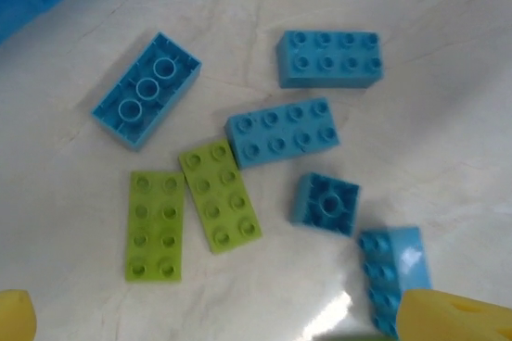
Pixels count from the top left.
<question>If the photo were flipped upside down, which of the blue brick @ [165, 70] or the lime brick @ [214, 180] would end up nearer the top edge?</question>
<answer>The lime brick.</answer>
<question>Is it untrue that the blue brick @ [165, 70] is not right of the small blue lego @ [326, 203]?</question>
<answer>No.</answer>
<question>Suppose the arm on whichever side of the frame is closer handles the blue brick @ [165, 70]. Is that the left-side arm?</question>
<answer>Yes.</answer>
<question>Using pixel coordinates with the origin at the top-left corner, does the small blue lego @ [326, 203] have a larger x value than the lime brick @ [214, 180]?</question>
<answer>Yes.</answer>
